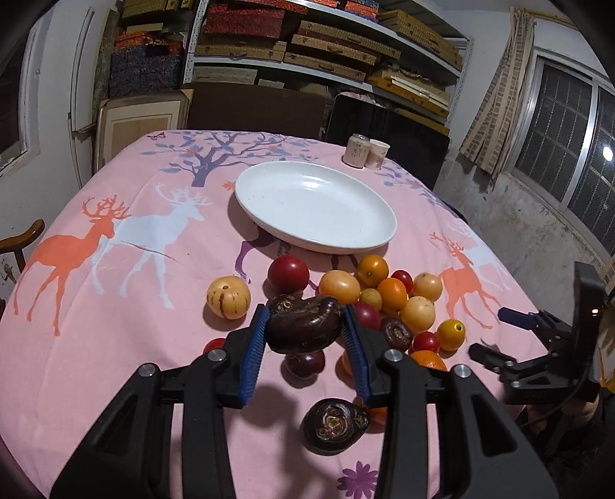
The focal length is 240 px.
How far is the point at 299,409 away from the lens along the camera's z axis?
0.152m

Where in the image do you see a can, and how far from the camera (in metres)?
(356, 151), 0.601 metres

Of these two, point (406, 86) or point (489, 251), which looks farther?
point (406, 86)

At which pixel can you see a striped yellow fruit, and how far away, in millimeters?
(228, 296), 183 millimeters

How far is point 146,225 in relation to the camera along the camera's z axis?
0.255 m

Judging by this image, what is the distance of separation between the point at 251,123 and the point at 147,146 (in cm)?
93.8

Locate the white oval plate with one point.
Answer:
(319, 234)

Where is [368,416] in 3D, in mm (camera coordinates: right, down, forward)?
(47, 119, 137)

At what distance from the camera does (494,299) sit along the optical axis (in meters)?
0.307

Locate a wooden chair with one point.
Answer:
(19, 242)

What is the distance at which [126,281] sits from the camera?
191 millimetres

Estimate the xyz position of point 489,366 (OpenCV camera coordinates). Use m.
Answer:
(0.163, 0.100, 0.142)

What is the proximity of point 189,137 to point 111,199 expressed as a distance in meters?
0.358

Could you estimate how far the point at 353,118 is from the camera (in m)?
1.272

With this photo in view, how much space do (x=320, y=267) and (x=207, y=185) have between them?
0.245 meters

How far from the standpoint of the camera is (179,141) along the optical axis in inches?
20.23

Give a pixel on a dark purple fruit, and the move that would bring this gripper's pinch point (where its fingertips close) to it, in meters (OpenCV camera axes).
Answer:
(304, 330), offset (0.000, -0.002, -0.033)

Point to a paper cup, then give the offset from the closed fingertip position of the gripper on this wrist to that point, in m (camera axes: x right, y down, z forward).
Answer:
(378,154), offset (0.217, -0.325, 0.496)

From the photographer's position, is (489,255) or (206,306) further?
(489,255)

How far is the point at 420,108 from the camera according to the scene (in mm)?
1343

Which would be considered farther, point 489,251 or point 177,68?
point 177,68

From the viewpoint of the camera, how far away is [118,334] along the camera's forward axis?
149mm

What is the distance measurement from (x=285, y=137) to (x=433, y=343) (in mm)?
700
